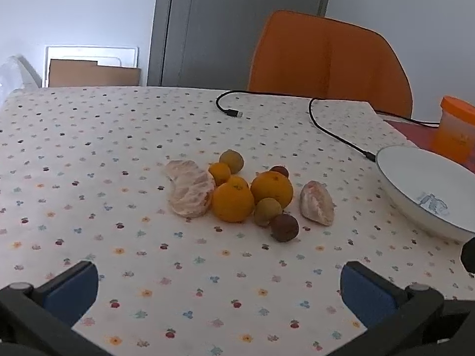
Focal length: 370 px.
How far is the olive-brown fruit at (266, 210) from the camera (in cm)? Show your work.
Real size ≈ 2.8 cm
Edges: (254, 221), (277, 201)
Size in pixels = sqrt((277 - 254)^2 + (221 - 201)^2) = 30 px
Depth = focal length * real size / size in pixels = 370 * 2.8 / 30 = 34.5 cm
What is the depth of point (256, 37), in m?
1.749
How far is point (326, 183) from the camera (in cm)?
42.4
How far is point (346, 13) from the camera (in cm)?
155.9
